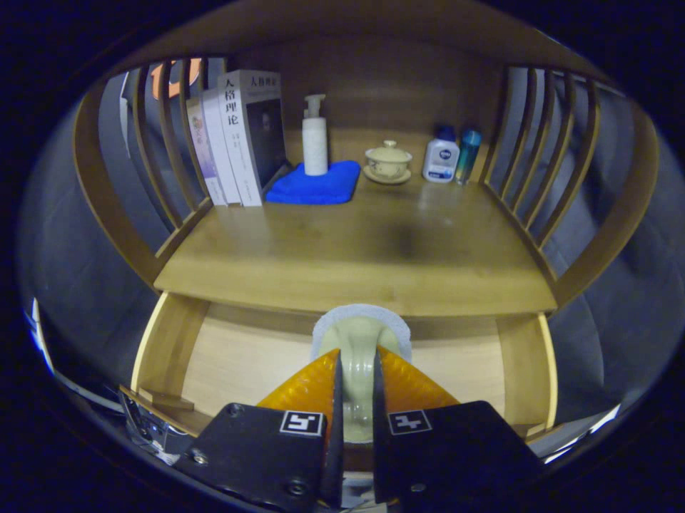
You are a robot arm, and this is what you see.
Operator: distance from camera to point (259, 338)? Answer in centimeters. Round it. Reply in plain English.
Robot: From where the picture was taken, point (259, 338) is about 30cm away.
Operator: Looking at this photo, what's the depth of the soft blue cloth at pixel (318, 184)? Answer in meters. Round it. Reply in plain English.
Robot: In camera coordinates, the soft blue cloth at pixel (318, 184) has a depth of 0.35m.
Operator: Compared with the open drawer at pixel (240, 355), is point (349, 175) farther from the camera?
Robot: yes
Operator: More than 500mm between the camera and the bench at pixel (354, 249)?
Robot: no
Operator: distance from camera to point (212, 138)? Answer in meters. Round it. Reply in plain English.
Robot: The depth of point (212, 138) is 0.25m.
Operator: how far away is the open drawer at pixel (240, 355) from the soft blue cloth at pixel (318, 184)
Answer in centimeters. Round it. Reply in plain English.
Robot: The open drawer at pixel (240, 355) lies at a distance from the soft blue cloth at pixel (318, 184) of about 32cm.
